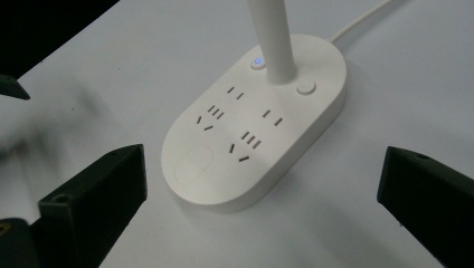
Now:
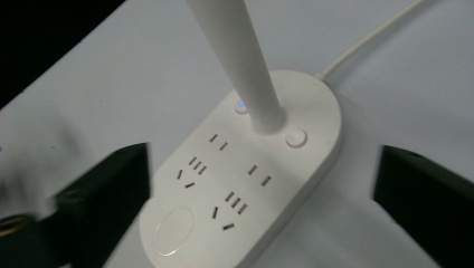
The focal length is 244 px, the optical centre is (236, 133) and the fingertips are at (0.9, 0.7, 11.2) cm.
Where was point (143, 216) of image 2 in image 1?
[164, 154]
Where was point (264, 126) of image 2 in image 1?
[278, 76]
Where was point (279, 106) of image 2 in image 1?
[293, 62]
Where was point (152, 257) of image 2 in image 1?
[173, 186]
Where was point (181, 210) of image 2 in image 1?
[200, 148]
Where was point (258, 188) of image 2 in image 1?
[271, 127]
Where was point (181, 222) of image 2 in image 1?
[200, 157]
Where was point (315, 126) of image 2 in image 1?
[324, 78]
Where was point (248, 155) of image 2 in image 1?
[262, 102]
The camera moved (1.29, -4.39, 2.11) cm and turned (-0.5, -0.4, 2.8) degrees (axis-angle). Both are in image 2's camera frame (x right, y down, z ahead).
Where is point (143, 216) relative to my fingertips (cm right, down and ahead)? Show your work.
Match in image 1: (164, 154)
Lens distortion: small
Corrected for the turn = (164, 154) rotated by (0.5, 0.4, -2.8) degrees = (167, 155)
Shift in y = 155 − 216 = -61 px
Pixels from centre = 155 − 133 = 22 px
Depth = (focal length × move down − pixels from centre × move ahead) ÷ shift = (244 × (-4.39) − 22 × 2.11) ÷ (-61) = (-1071.16 − 46.42) ÷ (-61) = -1117.58 ÷ (-61) = 18.3 cm
Right of the camera = (x − centre x) × depth ÷ focal length = (143 − 236) × 18.3 ÷ 244 = -7.0 cm
Down from the camera = (y − centre y) × depth ÷ focal length = (216 − 133) × 18.3 ÷ 244 = 6.2 cm
Offset = (right, down, depth) − fingertips = (-7.0, 6.2, 18.3) − (0.9, 0.7, 11.2) = (-7.9, 5.5, 7.1) cm
Between the fingers? no
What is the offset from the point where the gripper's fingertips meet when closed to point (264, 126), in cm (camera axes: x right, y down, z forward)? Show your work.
Match in image 1: (278, 76)
Lens distortion: small
Corrected for the turn = (278, 76) rotated by (0.5, 0.4, -2.8) degrees = (277, 72)
Shift in y = 72 − 126 = -54 px
Pixels from centre = 72 − 133 = -61 px
Depth = (focal length × move down − pixels from centre × move ahead) ÷ shift = (244 × (-4.39) − (-61) × 2.11) ÷ (-54) = (-1071.16 − (-128.71)) ÷ (-54) = -942.45 ÷ (-54) = 17.5 cm
Right of the camera = (x − centre x) × depth ÷ focal length = (264 − 236) × 17.5 ÷ 244 = 2.0 cm
Down from the camera = (y − centre y) × depth ÷ focal length = (126 − 133) × 17.5 ÷ 244 = -0.5 cm
Offset = (right, down, depth) − fingertips = (2.0, -0.5, 17.5) − (0.9, 0.7, 11.2) = (1.1, -1.2, 6.3) cm
Between the fingers? no
